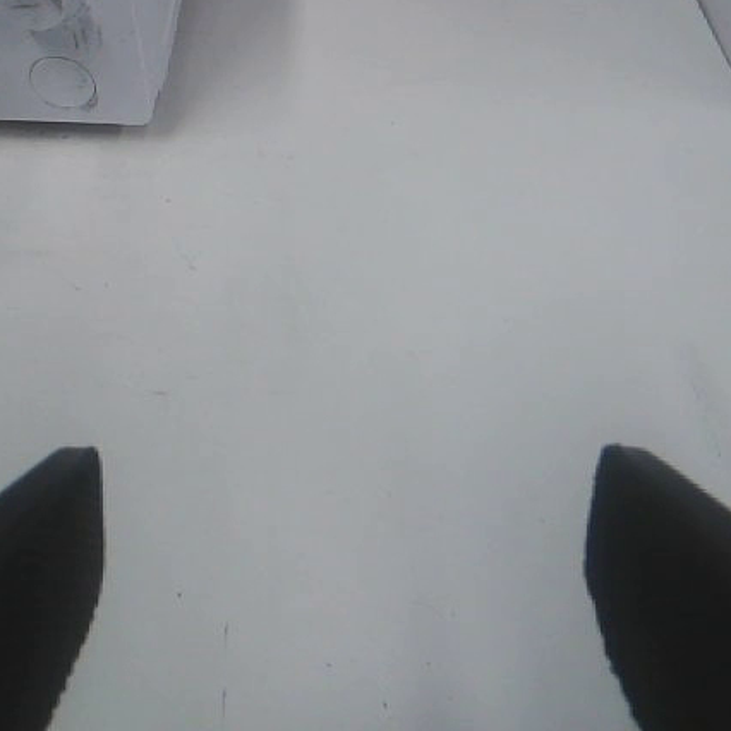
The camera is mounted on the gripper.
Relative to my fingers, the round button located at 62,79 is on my left.
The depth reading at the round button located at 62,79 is 0.486 meters.
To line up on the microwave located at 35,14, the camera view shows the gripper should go up.
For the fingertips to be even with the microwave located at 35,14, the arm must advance 0.358 meters.
